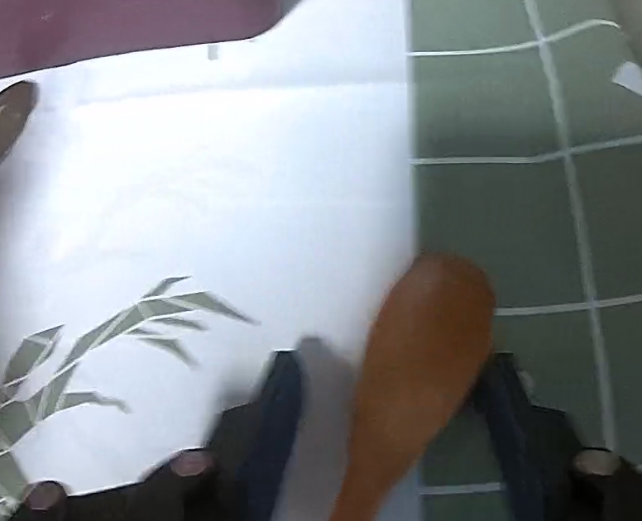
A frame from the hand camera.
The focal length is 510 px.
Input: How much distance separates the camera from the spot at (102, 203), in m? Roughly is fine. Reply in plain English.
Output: The spot at (102, 203) is at a depth of 0.16m.
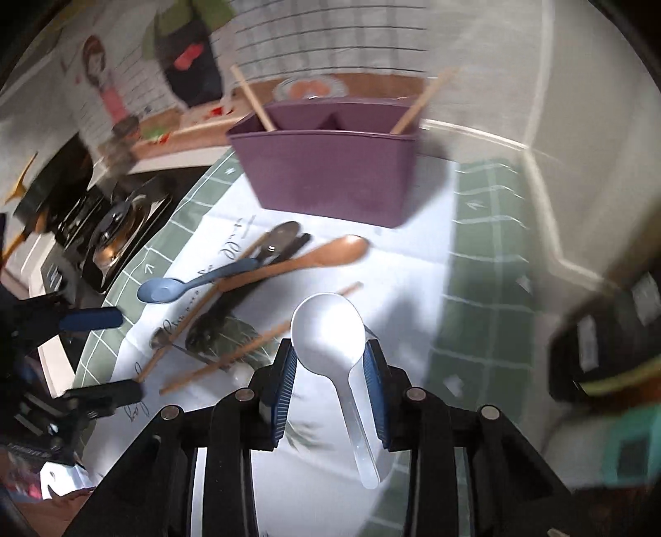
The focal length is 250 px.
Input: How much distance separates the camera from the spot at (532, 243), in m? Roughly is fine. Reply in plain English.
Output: The spot at (532, 243) is at a depth of 0.18m.
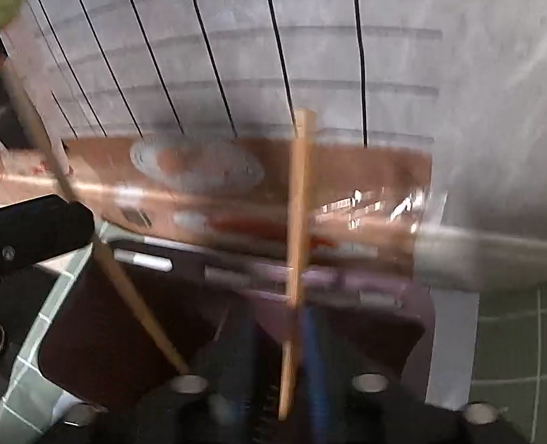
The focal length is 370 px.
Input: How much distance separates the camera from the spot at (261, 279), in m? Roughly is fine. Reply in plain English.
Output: The spot at (261, 279) is at a depth of 0.17m.
